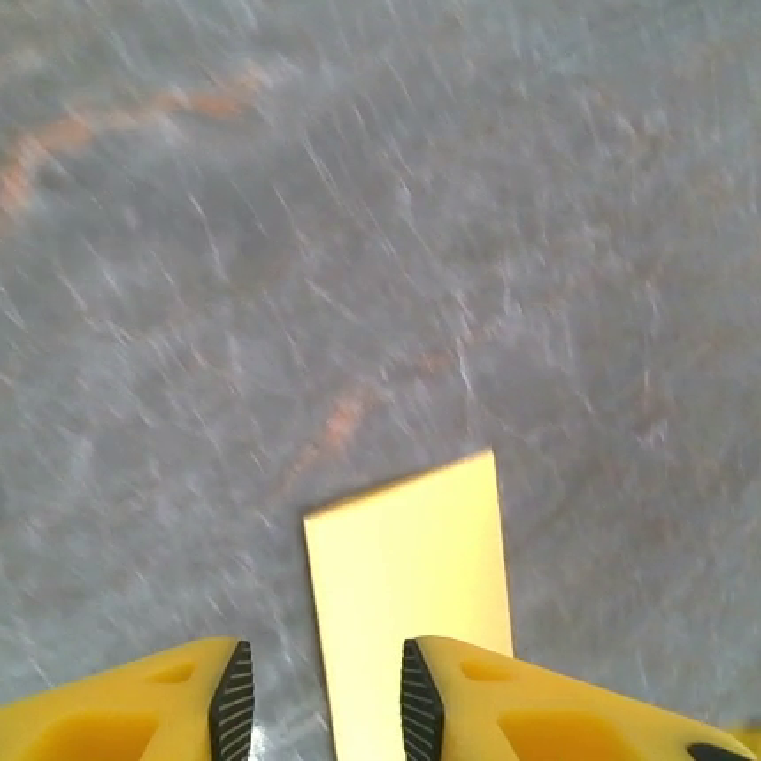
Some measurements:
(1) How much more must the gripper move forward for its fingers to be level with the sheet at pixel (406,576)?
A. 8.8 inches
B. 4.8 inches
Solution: B.
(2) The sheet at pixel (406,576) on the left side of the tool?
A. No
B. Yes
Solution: A.
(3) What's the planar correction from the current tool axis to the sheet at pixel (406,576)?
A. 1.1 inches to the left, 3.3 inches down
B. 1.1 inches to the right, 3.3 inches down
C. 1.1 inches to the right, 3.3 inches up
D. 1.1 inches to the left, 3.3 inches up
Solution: B.
